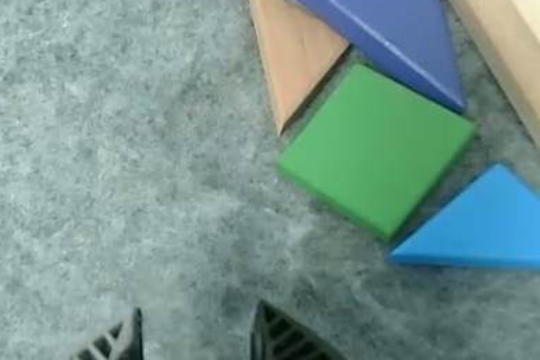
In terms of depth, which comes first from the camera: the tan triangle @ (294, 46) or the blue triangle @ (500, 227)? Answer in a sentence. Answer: The blue triangle sits closer.
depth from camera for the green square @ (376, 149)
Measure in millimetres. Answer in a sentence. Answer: I'd say 149 millimeters.
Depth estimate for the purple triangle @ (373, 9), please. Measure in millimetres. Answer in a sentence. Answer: Its depth is about 157 millimeters.
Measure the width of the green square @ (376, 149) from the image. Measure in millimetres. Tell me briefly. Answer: The green square @ (376, 149): about 33 millimeters.
